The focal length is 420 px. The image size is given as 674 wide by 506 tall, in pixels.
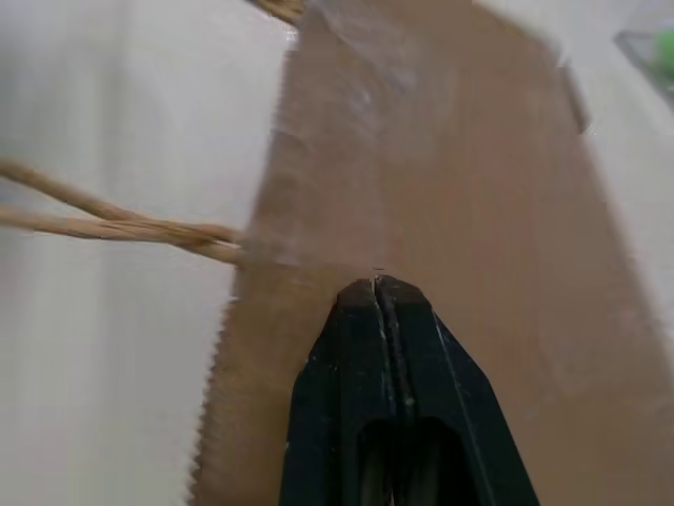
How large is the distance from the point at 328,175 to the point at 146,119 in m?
0.137

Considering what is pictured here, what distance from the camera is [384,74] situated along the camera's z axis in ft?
0.450

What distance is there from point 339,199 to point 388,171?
0.020m

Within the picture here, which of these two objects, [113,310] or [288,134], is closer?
[288,134]

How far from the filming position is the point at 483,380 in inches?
2.70

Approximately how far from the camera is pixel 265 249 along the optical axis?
98 mm

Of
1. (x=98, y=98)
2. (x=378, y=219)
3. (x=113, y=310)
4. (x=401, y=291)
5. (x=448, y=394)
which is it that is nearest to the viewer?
(x=448, y=394)

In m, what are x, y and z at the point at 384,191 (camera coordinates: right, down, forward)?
(0.014, -0.018, 0.117)

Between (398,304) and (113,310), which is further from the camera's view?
(113,310)

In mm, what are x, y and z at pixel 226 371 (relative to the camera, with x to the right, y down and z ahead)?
(-21, 24, 84)

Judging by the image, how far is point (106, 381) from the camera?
14.3 cm

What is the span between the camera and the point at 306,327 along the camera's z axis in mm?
89

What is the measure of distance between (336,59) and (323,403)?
0.363 feet

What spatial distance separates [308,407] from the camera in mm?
61

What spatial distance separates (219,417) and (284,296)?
2.8 centimetres

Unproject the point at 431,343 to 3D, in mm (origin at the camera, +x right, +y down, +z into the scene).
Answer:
(16, 15, 69)

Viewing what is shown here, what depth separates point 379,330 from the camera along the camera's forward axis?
0.070 metres

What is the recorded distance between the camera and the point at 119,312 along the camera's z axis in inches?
5.98

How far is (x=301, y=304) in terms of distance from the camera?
9.2cm

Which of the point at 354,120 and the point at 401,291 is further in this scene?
the point at 354,120

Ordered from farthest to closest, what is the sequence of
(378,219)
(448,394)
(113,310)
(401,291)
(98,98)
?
1. (98,98)
2. (113,310)
3. (378,219)
4. (401,291)
5. (448,394)

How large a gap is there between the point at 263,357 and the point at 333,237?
3.5cm

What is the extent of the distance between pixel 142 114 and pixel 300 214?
0.146 m
